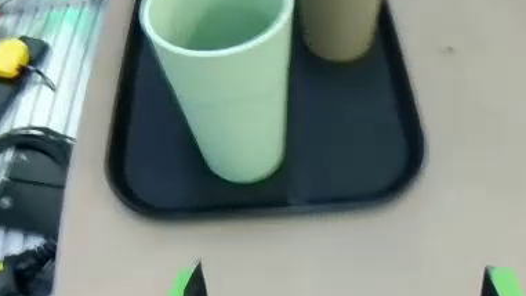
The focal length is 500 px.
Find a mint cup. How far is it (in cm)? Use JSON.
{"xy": [227, 60], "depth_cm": 25.8}
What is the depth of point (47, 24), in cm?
68.1
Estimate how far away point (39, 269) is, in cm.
46.1
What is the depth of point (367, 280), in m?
0.355
